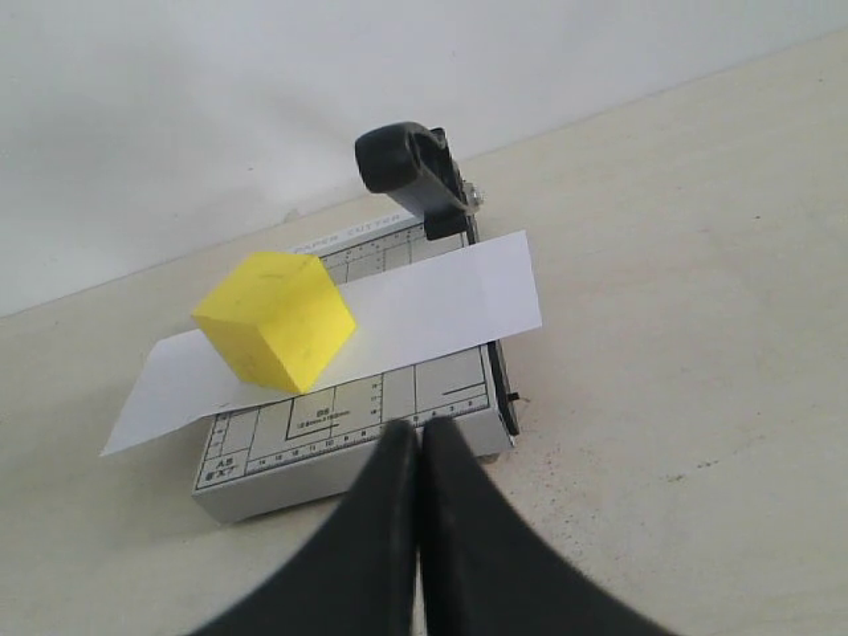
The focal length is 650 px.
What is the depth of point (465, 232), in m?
0.457
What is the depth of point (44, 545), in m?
0.428
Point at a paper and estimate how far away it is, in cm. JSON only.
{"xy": [437, 306], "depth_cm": 40.7}
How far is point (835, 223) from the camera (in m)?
0.395
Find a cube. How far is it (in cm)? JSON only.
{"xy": [280, 317], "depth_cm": 36.4}
